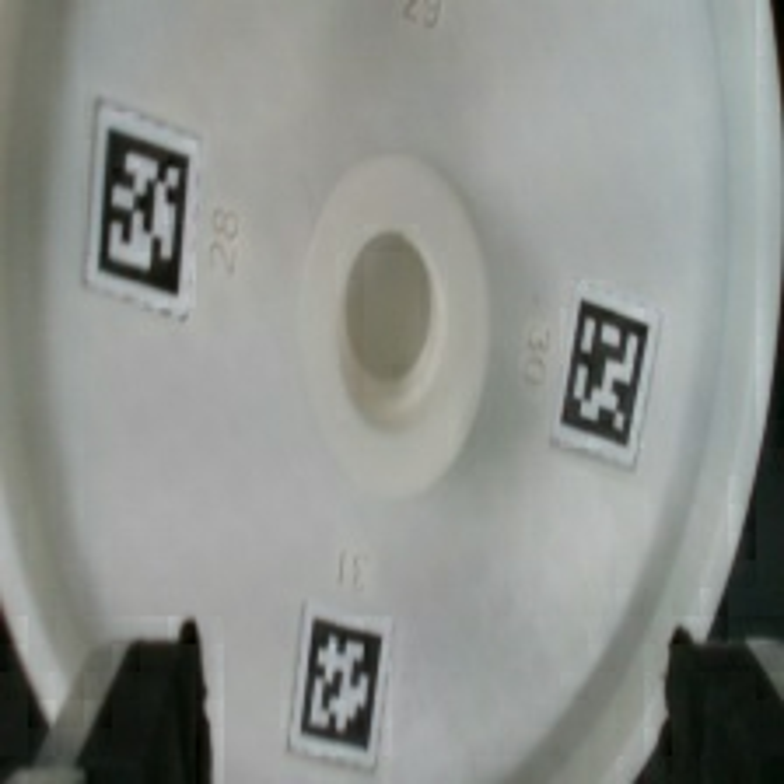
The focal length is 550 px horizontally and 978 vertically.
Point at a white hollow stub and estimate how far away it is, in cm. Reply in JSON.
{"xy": [397, 288], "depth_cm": 14.2}
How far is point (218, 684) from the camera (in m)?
0.15
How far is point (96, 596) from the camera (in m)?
0.14
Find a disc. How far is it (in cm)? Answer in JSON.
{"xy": [414, 358], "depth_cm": 14.5}
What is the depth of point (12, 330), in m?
0.14
